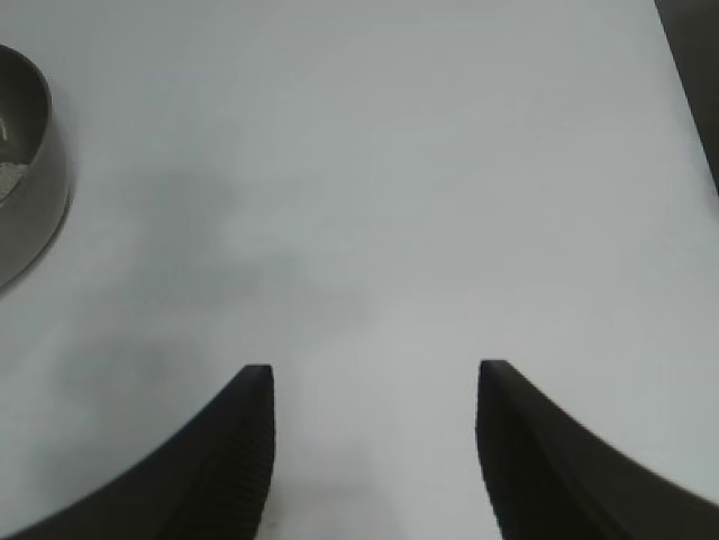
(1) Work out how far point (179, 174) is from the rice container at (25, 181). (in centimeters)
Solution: roughly 9.4cm
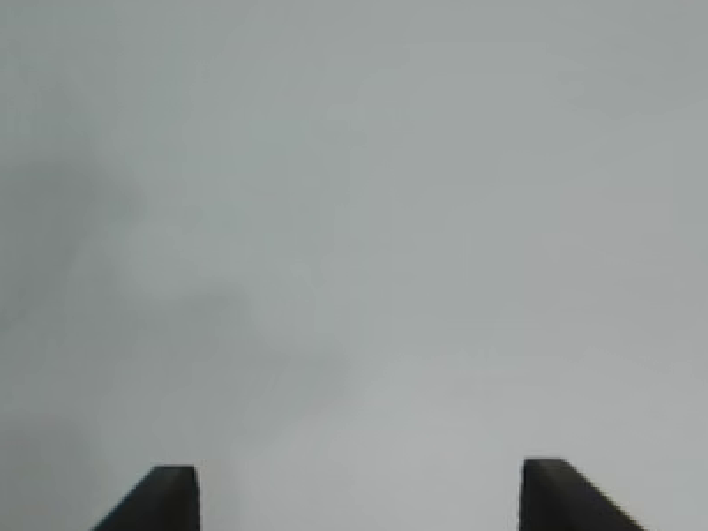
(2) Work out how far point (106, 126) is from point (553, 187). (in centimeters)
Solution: roughly 18.3cm
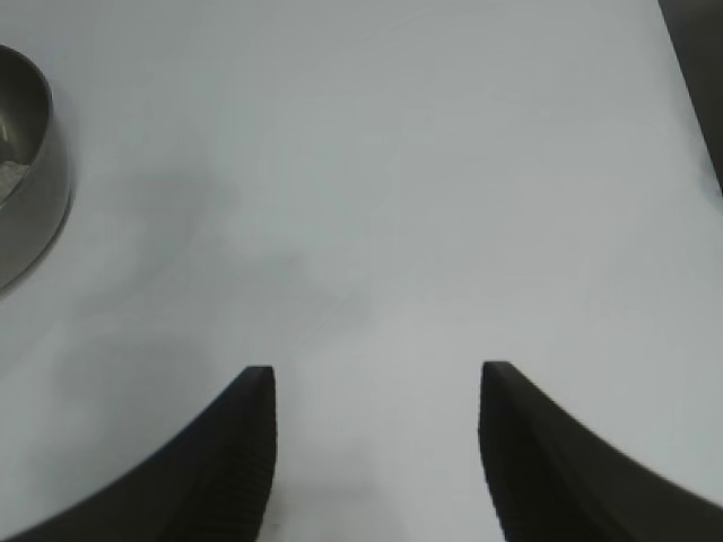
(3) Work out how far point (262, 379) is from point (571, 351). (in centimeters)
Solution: roughly 23.6cm
